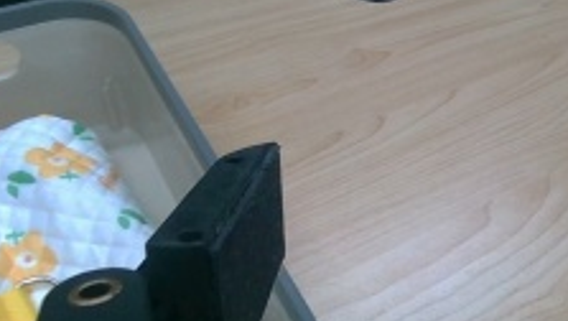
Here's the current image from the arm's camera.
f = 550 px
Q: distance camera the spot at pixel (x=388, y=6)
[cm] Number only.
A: 47.4
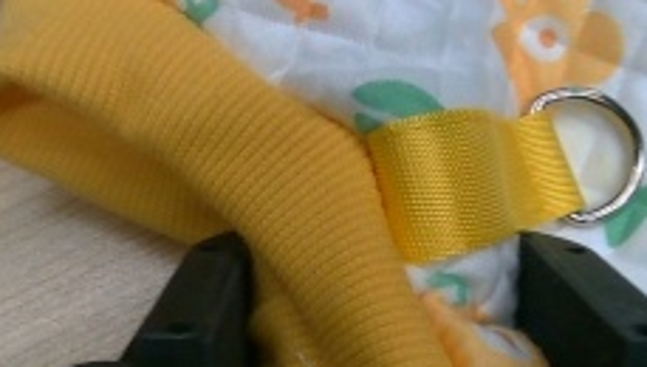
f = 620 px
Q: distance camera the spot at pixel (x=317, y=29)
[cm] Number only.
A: 9.8
